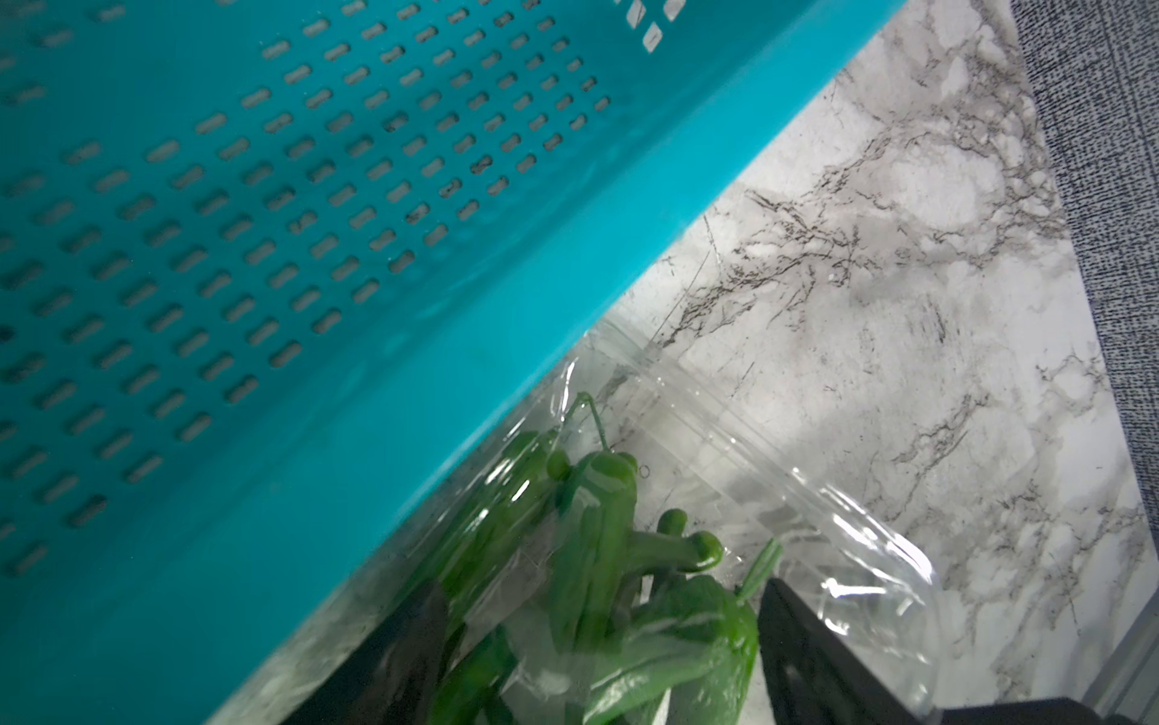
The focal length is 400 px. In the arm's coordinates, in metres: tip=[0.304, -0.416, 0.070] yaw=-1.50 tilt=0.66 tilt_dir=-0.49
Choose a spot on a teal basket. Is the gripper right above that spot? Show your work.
Teal basket: at (332, 207)
Going straight down, the gripper lands at: (531, 528)
Error right in the image ≈ -0.066 m
Error up in the image ≈ 0.101 m
Image right, in the arm's axes = (cos(yaw), sin(yaw)) = (cos(-1.50), sin(-1.50)) = (0.071, -0.997)
Image up, in the arm's axes = (-sin(yaw), cos(yaw)) = (0.997, 0.071)
Move = error right × image right + error up × image up = -0.066 × (0.071, -0.997) + 0.101 × (0.997, 0.071) = (0.096, 0.073) m
New position = tip + move = (0.304, -0.416) + (0.096, 0.073) = (0.400, -0.343) m
Length of the move = √(0.096² + 0.073²) = 0.121 m
Lined up (within 0.02 m)? 0.121 ≥ 0.02, so no
